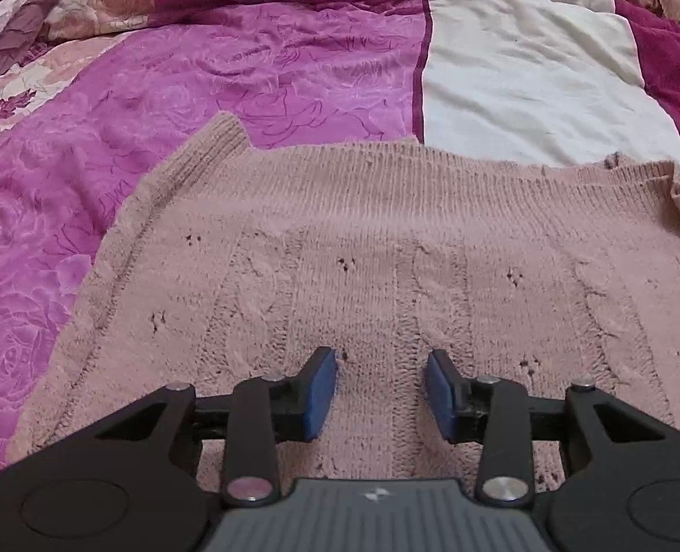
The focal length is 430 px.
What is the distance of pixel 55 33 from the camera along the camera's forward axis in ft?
1.682

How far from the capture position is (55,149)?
0.295 m

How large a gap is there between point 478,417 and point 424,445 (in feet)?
0.163

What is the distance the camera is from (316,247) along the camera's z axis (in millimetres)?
204

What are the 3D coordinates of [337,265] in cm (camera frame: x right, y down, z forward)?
(-0.1, -0.5, 19.7)

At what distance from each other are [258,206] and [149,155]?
11.4cm

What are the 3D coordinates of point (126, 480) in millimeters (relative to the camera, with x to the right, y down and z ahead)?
(-36, 34, 59)

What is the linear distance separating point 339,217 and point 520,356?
0.379ft

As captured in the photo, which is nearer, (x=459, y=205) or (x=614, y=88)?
(x=459, y=205)

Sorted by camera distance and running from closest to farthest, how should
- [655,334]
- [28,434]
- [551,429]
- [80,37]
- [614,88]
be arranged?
[551,429] < [28,434] < [655,334] < [614,88] < [80,37]

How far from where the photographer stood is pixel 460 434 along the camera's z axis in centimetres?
9.8

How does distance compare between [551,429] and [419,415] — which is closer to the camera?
[551,429]

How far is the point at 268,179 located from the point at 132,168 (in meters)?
0.108

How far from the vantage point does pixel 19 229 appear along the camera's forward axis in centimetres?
24.1

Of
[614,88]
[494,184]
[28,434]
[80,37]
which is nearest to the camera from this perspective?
[28,434]

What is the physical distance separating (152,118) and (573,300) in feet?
1.038

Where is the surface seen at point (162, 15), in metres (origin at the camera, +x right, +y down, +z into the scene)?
(-0.264, -0.367, 0.502)

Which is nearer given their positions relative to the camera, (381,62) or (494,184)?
(494,184)

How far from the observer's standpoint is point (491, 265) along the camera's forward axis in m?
0.191

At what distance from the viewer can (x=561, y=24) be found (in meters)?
0.414

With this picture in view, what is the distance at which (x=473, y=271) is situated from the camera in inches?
7.41

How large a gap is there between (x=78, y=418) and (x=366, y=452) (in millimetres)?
102

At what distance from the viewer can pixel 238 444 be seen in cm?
7.4
